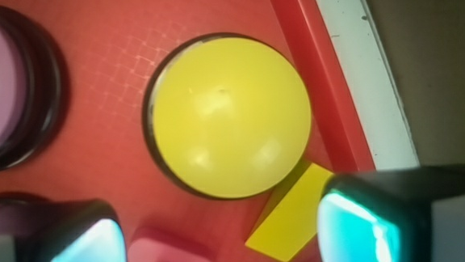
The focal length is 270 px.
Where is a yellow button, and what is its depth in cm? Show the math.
Location: (231, 116)
Edge pixels: (231, 37), (231, 197)
Apparent size = 197 − 37 = 160 px
Real size ≈ 6.9 cm
Distance = focal length × real size ÷ apparent size = 270 × 6.9 ÷ 160 = 11.6 cm
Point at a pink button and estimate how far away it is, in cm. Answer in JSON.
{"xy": [3, 84], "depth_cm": 10.9}
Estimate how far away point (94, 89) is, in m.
0.144
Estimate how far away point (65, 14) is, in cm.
14.0
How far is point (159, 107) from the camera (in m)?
0.111
